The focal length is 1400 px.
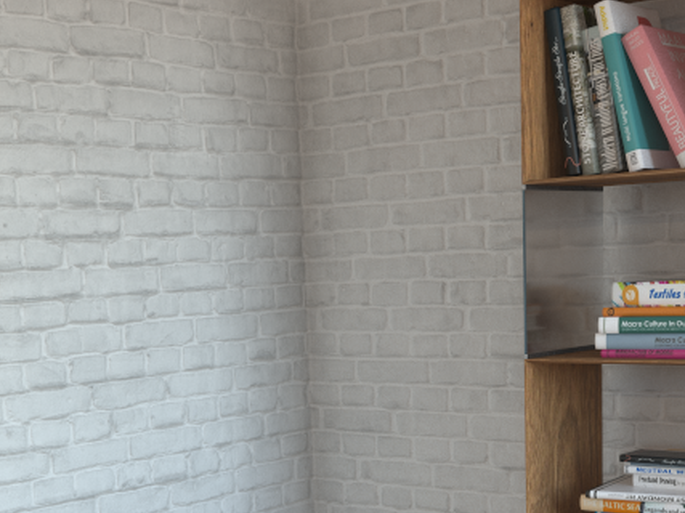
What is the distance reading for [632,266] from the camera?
3566 millimetres

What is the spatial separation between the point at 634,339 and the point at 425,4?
4.05ft

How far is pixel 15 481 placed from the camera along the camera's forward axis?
335cm

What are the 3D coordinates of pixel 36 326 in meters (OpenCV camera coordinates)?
(-0.75, 0.17, 3.43)

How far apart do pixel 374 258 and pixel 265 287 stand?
325mm

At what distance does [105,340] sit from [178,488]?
0.48m

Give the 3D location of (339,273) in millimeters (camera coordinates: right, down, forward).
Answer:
(-10, 53, 4152)

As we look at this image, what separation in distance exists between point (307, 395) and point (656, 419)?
1.13m

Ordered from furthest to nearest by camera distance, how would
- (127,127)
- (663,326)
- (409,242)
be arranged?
(409,242) → (127,127) → (663,326)

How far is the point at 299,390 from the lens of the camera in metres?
4.19

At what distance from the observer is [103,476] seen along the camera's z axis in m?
3.57

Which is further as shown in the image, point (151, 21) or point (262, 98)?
point (262, 98)

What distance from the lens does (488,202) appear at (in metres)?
3.83

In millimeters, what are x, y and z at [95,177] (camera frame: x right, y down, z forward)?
(-625, -196, 3601)

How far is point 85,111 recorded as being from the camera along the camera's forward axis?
3587mm

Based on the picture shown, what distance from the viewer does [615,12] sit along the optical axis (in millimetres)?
3247

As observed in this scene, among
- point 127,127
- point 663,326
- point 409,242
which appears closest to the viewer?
point 663,326

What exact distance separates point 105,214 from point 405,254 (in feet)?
2.88

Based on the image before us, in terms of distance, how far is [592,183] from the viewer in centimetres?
338

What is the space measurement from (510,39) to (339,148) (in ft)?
2.04

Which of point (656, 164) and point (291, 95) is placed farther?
point (291, 95)

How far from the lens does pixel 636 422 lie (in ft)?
11.7

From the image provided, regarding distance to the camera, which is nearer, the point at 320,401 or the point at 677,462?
the point at 677,462
